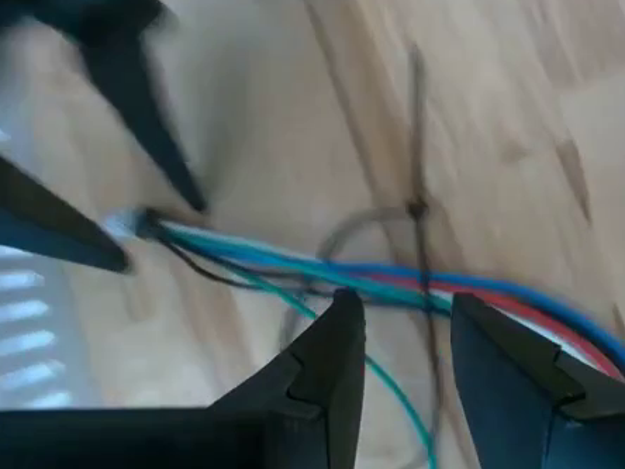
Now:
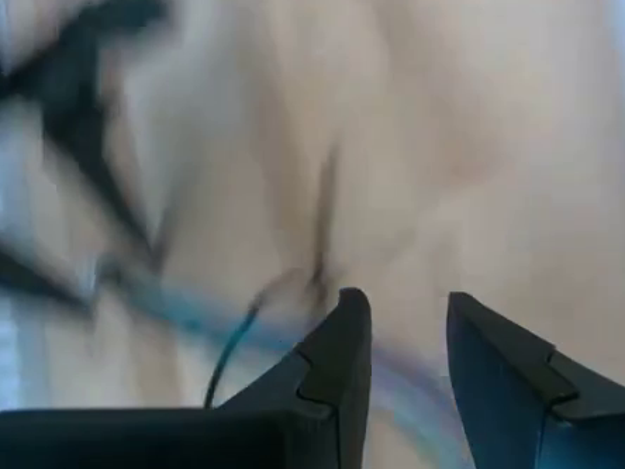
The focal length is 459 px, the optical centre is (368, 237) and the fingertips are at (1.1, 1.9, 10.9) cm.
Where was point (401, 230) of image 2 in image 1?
[513, 141]
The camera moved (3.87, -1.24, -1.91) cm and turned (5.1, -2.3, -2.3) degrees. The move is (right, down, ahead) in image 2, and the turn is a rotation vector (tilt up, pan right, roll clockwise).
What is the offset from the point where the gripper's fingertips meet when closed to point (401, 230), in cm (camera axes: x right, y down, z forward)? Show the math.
Match in image 1: (513, 141)
Lens distortion: small
Without the rotation = (513, 141) rotated by (-5.1, 2.3, 2.3) degrees = (534, 188)
Parallax in x = 534 - 401 = 133 px
Pixels from centre = 534 - 368 = 166 px
Depth = (focal length × move right - pixels from centre × move ahead) / parallax = (459 × 3.87 - 166 × (-1.91)) / 133 = (1776.33 - (-317.06)) / 133 = 2093.39 / 133 = 15.7 cm
Right of the camera = (x - centre x) × depth / focal length = (401 - 368) × 15.7 / 459 = 1.1 cm
Down from the camera = (y - centre y) × depth / focal length = (230 - 237) × 15.7 / 459 = -0.2 cm
Offset = (right, down, depth) - fingertips = (1.1, -0.2, 15.7) - (1.1, 1.9, 10.9) = (0.0, -2.1, 4.8) cm
If I closed now, would that point be between the fingertips? no
